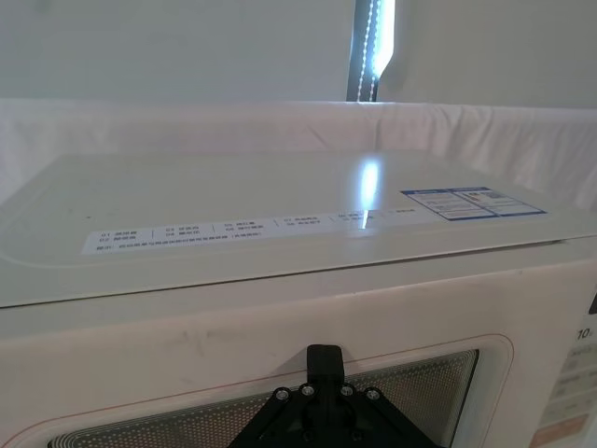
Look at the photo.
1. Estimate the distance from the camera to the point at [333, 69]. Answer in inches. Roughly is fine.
28 inches
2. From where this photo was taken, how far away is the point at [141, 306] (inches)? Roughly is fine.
6 inches
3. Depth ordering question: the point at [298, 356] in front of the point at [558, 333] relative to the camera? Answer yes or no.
yes
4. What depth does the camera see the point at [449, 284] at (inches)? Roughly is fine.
7 inches
